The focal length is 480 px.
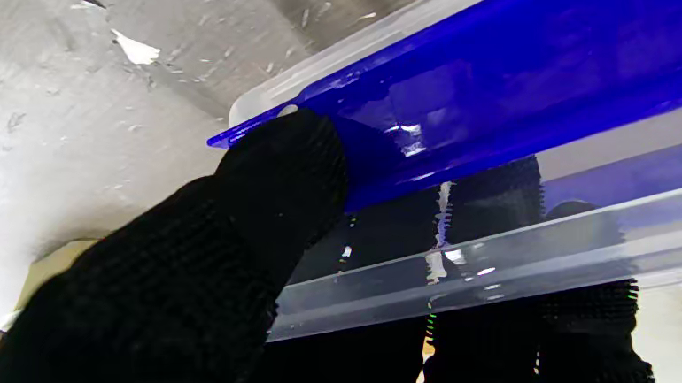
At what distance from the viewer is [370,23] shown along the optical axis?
0.151 metres

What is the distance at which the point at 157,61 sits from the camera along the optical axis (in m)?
0.173

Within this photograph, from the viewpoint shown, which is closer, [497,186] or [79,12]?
[497,186]

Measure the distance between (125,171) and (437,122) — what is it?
221 millimetres

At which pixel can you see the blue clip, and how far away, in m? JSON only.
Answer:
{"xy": [592, 41], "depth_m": 0.084}

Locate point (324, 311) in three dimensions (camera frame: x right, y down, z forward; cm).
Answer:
(-0.4, 2.7, 10.9)

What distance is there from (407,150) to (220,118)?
12.9cm

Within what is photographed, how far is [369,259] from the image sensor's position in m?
0.109

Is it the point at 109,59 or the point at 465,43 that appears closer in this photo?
the point at 465,43

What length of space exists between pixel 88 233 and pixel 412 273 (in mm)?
359

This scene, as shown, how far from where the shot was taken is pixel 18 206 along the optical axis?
1.086 feet

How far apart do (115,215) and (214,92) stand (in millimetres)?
198

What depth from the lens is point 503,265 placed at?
95 mm

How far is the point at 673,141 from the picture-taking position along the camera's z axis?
0.085 m

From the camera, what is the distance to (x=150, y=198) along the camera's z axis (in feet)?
1.004

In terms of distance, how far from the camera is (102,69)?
0.178 meters

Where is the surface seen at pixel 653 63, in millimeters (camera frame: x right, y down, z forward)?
(54, -22, 81)

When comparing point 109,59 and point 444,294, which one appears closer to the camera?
point 444,294
